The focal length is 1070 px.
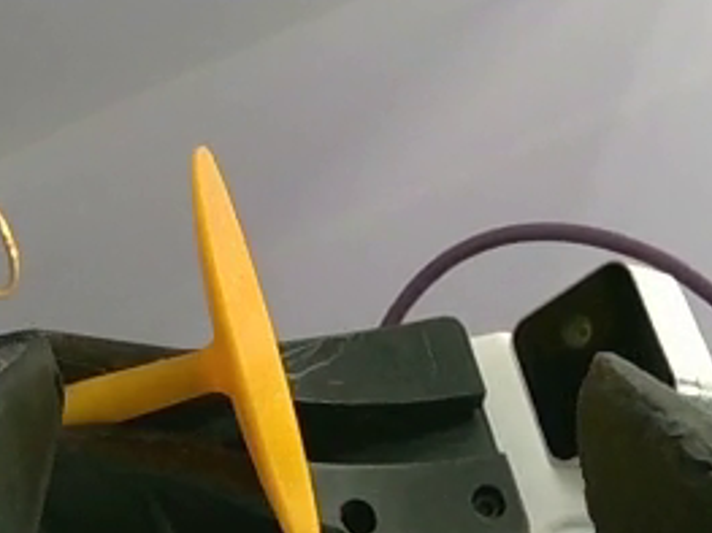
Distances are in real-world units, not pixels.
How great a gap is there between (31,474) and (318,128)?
3.041 feet

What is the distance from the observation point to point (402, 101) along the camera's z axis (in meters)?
1.030

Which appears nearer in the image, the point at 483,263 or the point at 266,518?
the point at 266,518

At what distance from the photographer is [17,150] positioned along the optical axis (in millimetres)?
1149

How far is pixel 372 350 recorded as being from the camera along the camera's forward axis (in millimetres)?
246

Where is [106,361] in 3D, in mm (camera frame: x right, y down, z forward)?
(-46, 17, 194)

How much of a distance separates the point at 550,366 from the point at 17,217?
0.938 meters

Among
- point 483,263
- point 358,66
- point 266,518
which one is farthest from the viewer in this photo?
point 358,66

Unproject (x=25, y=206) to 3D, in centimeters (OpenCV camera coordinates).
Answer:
(-35.2, -6.4, 112.1)

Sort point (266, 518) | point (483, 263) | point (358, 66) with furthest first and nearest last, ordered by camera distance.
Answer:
point (358, 66) > point (483, 263) > point (266, 518)

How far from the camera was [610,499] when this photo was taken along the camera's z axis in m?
0.128

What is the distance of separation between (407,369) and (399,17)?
0.866 m

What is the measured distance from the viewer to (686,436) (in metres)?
0.106

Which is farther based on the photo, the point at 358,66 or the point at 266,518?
the point at 358,66

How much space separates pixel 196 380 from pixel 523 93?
0.850 m

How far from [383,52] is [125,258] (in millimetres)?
330

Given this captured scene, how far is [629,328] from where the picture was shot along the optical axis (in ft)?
0.867

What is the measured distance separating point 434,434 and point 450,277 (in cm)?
69.7

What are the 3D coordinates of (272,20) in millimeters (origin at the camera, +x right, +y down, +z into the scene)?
(-87, -256, 1092)

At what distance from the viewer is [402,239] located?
977 mm

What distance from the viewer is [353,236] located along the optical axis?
0.993 metres

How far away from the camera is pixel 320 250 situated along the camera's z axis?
0.999 meters
